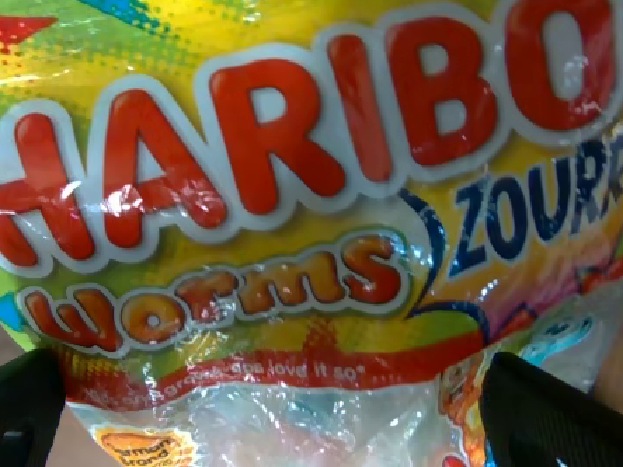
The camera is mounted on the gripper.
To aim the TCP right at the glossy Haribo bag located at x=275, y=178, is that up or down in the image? up
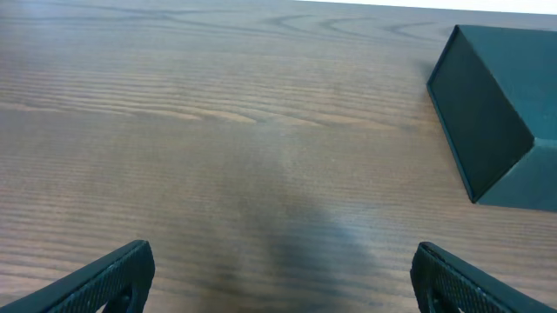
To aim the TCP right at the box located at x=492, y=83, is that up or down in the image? up
